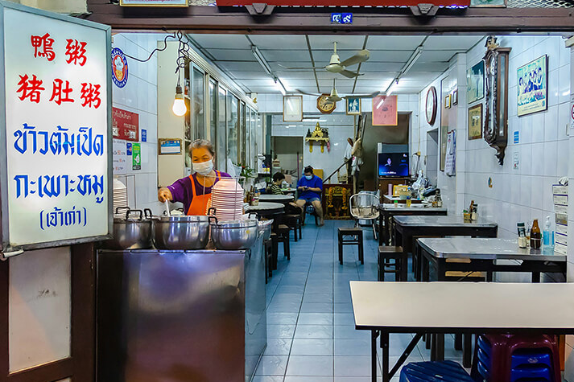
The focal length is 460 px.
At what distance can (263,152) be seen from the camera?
13385mm

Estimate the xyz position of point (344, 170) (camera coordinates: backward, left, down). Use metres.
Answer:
(-14.01, -1.84, -0.63)

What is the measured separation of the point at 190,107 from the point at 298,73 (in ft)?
11.0

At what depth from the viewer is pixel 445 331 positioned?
6.75ft

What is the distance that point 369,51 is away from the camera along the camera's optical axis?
6.48 meters

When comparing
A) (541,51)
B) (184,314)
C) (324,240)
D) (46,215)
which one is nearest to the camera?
(46,215)

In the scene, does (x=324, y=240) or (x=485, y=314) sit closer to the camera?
(x=485, y=314)

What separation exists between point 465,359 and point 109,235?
2774 mm

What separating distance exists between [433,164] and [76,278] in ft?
22.7

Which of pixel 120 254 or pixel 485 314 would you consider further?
pixel 120 254

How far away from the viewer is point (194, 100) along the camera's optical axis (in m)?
6.34

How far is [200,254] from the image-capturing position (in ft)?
10.1

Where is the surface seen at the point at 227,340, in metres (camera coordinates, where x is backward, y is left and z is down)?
(-3.10, 0.38, 0.99)

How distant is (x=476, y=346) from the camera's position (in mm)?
2680

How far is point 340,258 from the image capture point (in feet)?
23.5

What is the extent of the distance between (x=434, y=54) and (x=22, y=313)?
19.6 ft

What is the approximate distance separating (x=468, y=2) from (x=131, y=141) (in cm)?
332

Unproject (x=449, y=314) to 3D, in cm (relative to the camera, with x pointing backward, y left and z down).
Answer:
(-226, -83, 62)

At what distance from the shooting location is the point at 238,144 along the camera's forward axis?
9.62 m

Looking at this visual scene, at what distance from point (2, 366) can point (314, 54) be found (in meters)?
5.65

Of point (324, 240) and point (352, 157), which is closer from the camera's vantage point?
point (324, 240)

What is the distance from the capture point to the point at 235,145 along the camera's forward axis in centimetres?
932

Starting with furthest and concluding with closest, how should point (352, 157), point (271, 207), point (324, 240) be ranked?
point (352, 157), point (324, 240), point (271, 207)
